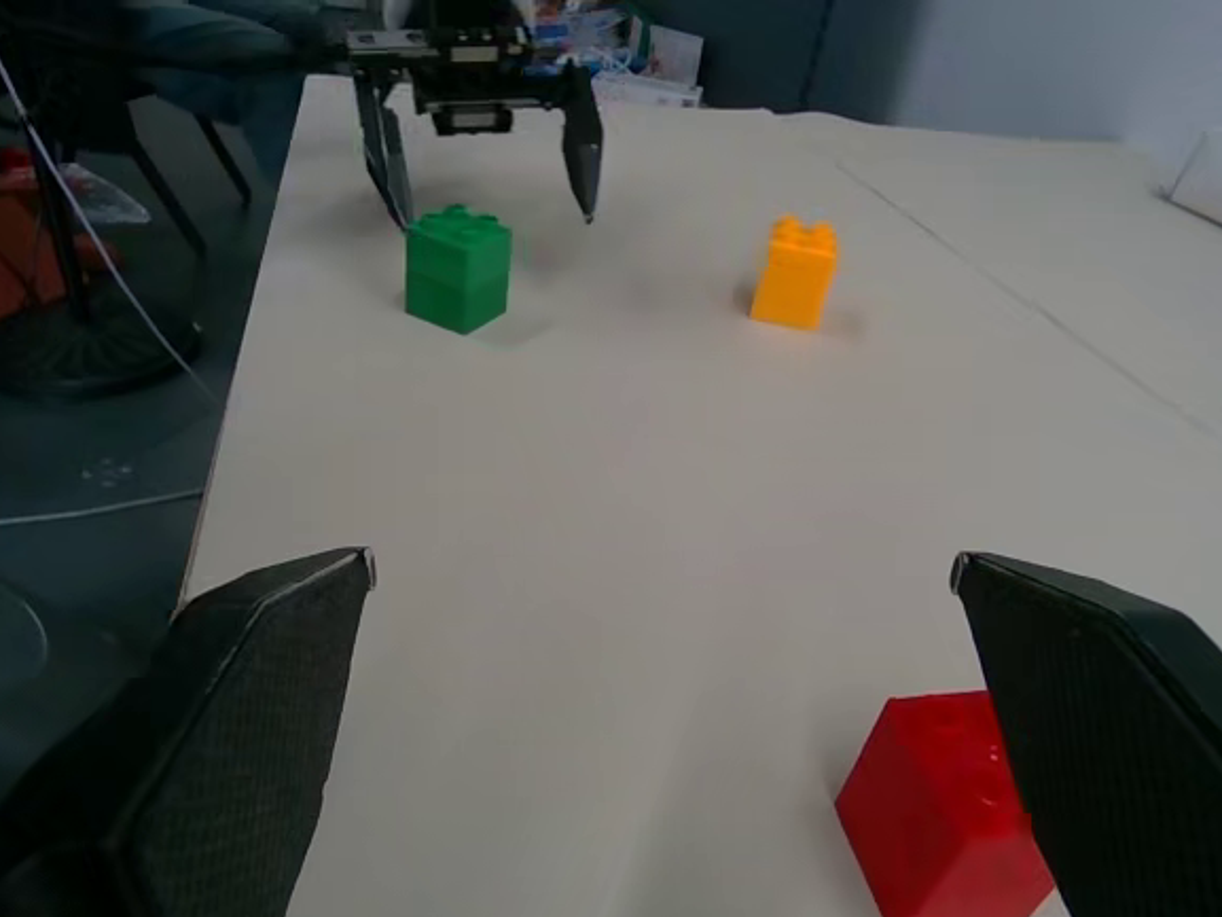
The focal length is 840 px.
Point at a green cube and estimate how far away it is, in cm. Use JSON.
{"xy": [458, 248], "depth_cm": 31.8}
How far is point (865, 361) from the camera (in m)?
0.37
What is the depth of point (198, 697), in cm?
6.3
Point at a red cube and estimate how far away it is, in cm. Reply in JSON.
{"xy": [932, 816], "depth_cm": 14.9}
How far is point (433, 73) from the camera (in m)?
0.36
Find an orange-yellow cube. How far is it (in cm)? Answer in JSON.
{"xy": [801, 263], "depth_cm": 36.4}
